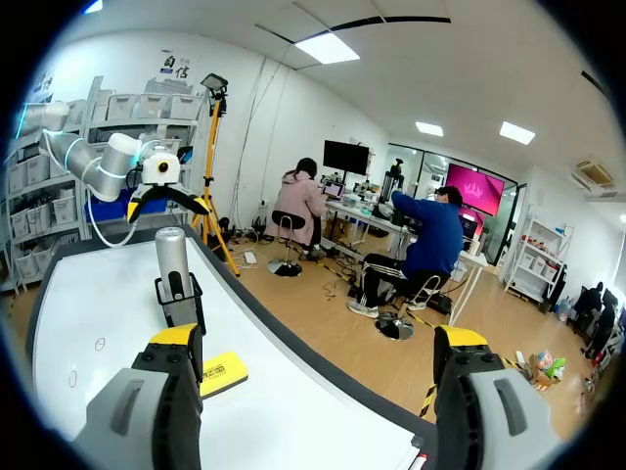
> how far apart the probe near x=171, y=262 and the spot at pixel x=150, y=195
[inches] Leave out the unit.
7.0
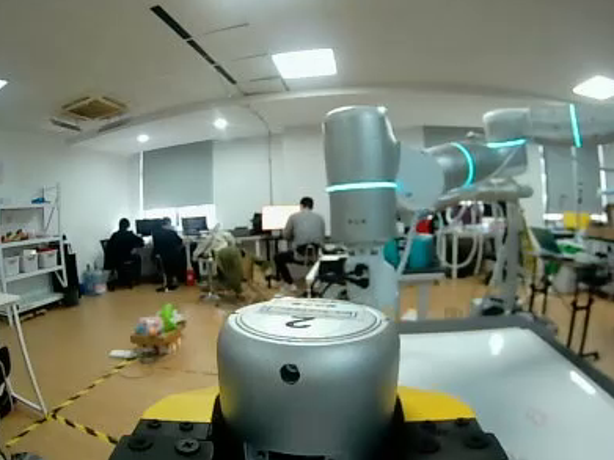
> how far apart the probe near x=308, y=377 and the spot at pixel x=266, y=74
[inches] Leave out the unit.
150.4
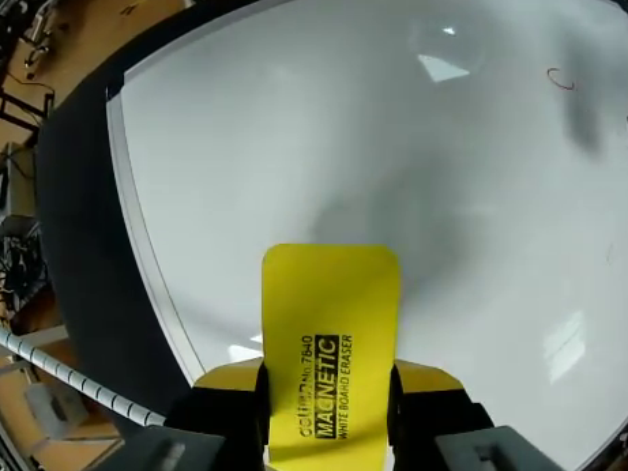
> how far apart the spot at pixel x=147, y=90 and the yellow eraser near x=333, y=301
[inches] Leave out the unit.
8.6
